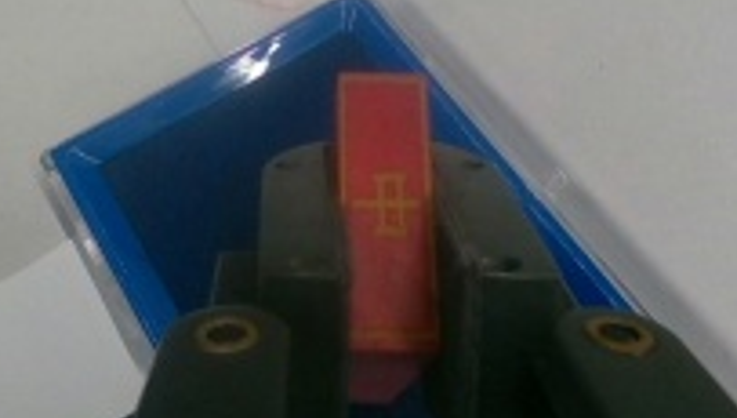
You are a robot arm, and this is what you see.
Query: I'm wondering how far the shallow blue-lined plastic box at pixel (161, 158) is from the spot at pixel (34, 292). Report lengths in mm. Use a full sentence.
Result: The actual distance between the spot at pixel (34, 292) and the shallow blue-lined plastic box at pixel (161, 158) is close to 42 millimetres.
Query: Quick one: depth of the shallow blue-lined plastic box at pixel (161, 158)? Report lengths in mm. Use a full sentence.
Result: The camera is separated from the shallow blue-lined plastic box at pixel (161, 158) by 170 millimetres.
Query: Work out how far the spot at pixel (81, 252) is from the camera's viewpoint. Report lengths in mm. Use a full sentence.
Result: The spot at pixel (81, 252) lies at roughly 175 millimetres from the camera.
Query: How far is it from the spot at pixel (212, 16) over to the spot at pixel (63, 347)? Report lengths in mm. Use a full sentence.
Result: Going straight from the spot at pixel (212, 16) to the spot at pixel (63, 347) covers 93 millimetres.
Query: How far does the spot at pixel (212, 16) lie from the point of view of this shot? Report lengths in mm. Use a full sentence.
Result: The spot at pixel (212, 16) lies at roughly 206 millimetres from the camera.
Query: Which of the spot at pixel (466, 248) and the spot at pixel (571, 187) is at the greater distance from the camera? Use a full sentence.
Result: When the spot at pixel (466, 248) and the spot at pixel (571, 187) are compared by camera distance, the farther is the spot at pixel (571, 187).
Query: How far apart are the spot at pixel (81, 252) and the spot at pixel (651, 59) in real space, point to point? Report lengths in mm. Use a full sentence.
Result: The direct distance between the spot at pixel (81, 252) and the spot at pixel (651, 59) works out to 146 millimetres.
Query: Depth reading at the spot at pixel (34, 292)? Report lengths in mm. Use a full sentence.
Result: The distance from the camera to the spot at pixel (34, 292) comes out to 172 millimetres.
